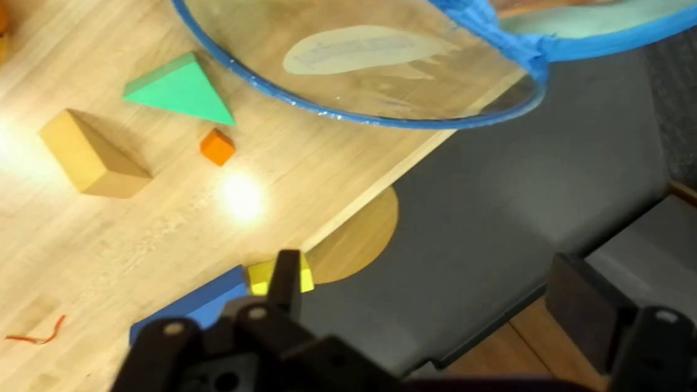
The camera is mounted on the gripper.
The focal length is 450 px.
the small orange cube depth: 46.8 centimetres
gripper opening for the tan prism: 5.3 centimetres
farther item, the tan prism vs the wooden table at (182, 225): the wooden table
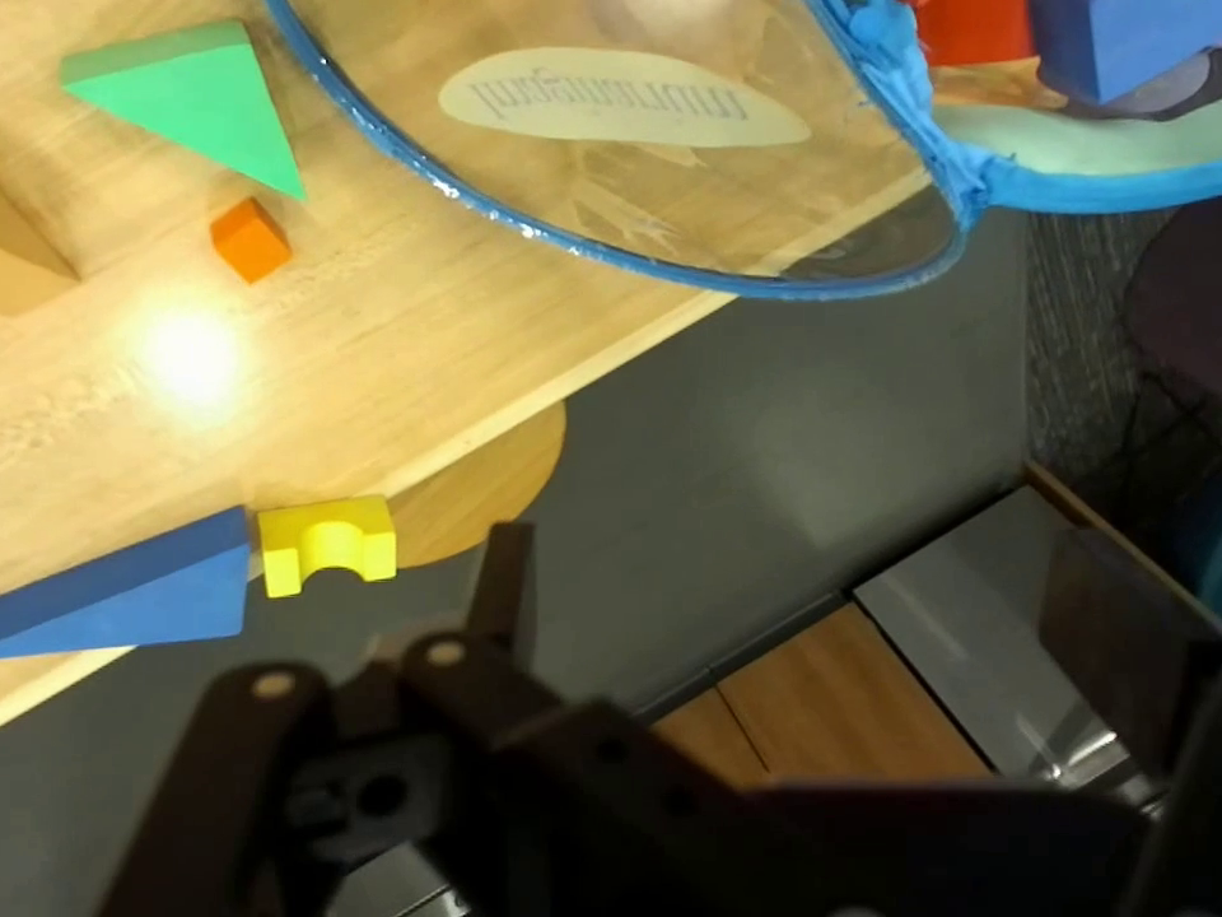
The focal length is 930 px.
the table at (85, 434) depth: 48.3 centimetres
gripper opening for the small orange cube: 3.0 centimetres
